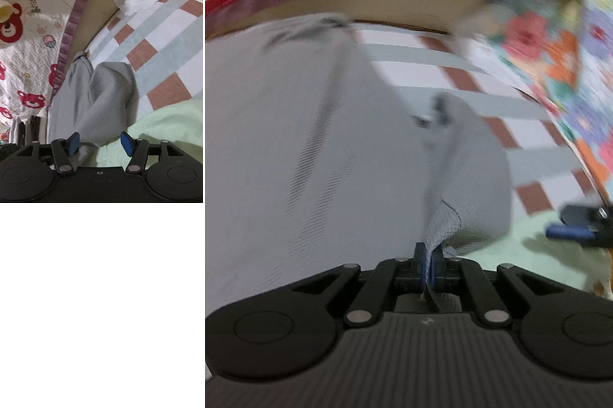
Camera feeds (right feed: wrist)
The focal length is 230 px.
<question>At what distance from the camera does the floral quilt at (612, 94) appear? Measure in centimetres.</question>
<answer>36.3 centimetres</answer>
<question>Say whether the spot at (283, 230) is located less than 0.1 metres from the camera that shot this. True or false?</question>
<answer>False</answer>
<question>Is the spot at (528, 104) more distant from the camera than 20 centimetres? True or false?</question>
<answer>True</answer>
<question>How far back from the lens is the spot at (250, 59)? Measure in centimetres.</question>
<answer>26.8 centimetres</answer>
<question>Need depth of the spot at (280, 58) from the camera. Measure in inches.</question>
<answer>11.3 inches</answer>
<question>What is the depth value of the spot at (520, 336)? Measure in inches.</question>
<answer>1.9 inches</answer>
